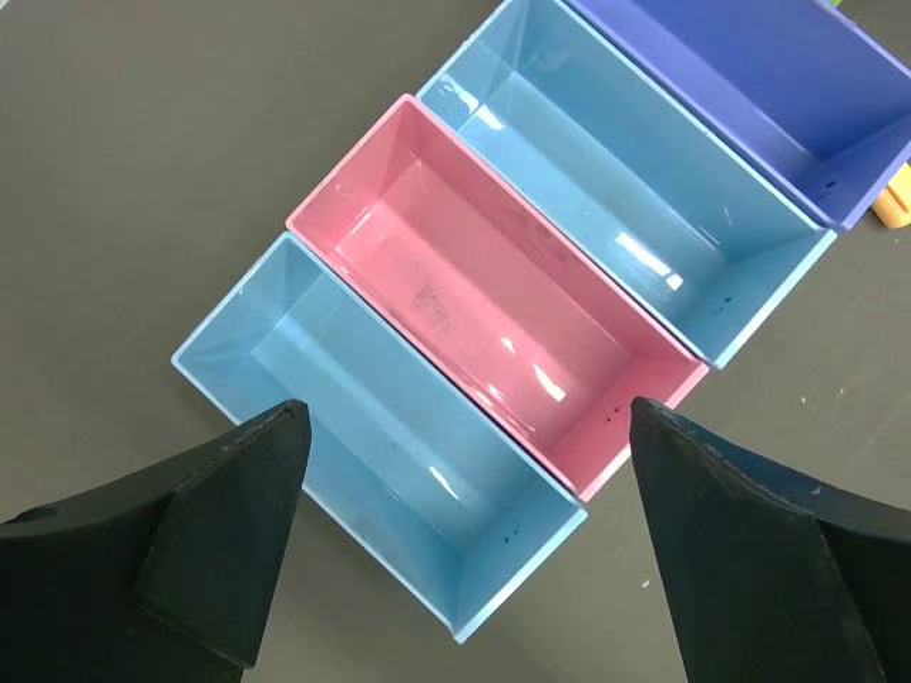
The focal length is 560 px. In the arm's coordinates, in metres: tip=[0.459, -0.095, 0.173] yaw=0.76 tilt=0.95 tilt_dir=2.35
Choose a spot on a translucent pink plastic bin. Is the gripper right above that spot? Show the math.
Translucent pink plastic bin: pixel (419, 226)
Spot straight below the gripper: (476, 404)
Error right in the image ≈ -0.032 m
Error up in the image ≈ 0.091 m
Image right, in the arm's axes = (cos(yaw), sin(yaw)) = (cos(0.76), sin(0.76)) = (0.725, 0.689)
Image up, in the arm's axes = (-sin(yaw), cos(yaw)) = (-0.689, 0.725)
Move = error right * image right + error up * image up = -0.032 * (0.725, 0.689) + 0.091 * (-0.689, 0.725) = (-0.086, 0.044) m
Goal = tip + move = (0.459, -0.095) + (-0.086, 0.044) = (0.373, -0.051) m
Distance to move = sqrt((-0.086)^2 + 0.044^2) = 0.097 m
Lined up (within 0.02 m)? 0.097 >= 0.02, so no
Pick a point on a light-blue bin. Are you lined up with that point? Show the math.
Light-blue bin: pixel (413, 470)
Spot straight below the gripper: (476, 404)
Error right in the image ≈ -0.036 m
Error up in the image ≈ -0.038 m
Image right, in the arm's axes = (cos(yaw), sin(yaw)) = (cos(0.76), sin(0.76)) = (0.725, 0.689)
Image up, in the arm's axes = (-sin(yaw), cos(yaw)) = (-0.689, 0.725)
Move = error right * image right + error up * image up = -0.036 * (0.725, 0.689) + (-0.038) * (-0.689, 0.725) = (0.000, -0.052) m
Goal = tip + move = (0.459, -0.095) + (0.000, -0.052) = (0.459, -0.147) m
Distance to move = sqrt(0.000^2 + (-0.052)^2) = 0.052 m
Lined up (within 0.02 m)? 0.052 >= 0.02, so no
